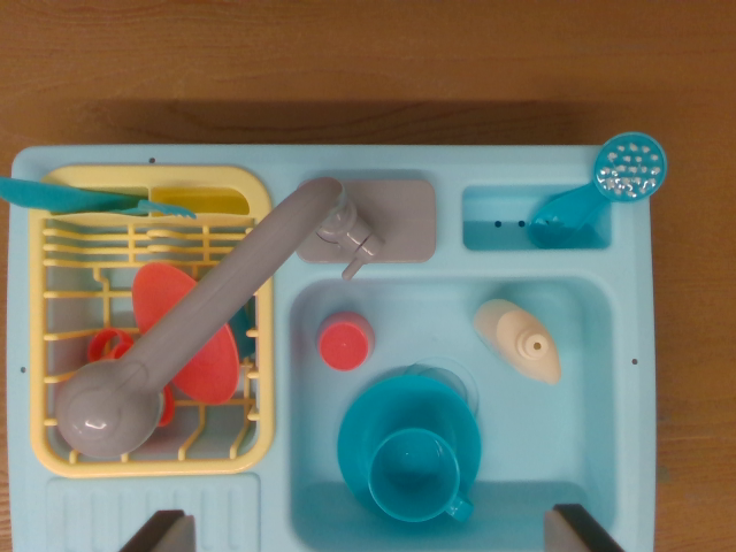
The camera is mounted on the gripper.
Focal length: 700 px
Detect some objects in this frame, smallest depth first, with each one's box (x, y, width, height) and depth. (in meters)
1. gray toy faucet: [56, 177, 327, 281]; 0.226 m
2. beige toy bottle: [474, 299, 87, 85]; 0.407 m
3. teal toy brush: [528, 132, 139, 116]; 0.415 m
4. red bottle cap: [317, 312, 58, 59]; 0.435 m
5. red plate: [132, 263, 107, 142]; 0.437 m
6. yellow dish rack: [29, 164, 246, 314]; 0.450 m
7. light blue toy sink: [7, 146, 649, 406]; 0.474 m
8. teal cup: [338, 375, 143, 147]; 0.478 m
9. teal bowl: [338, 375, 144, 140]; 0.479 m

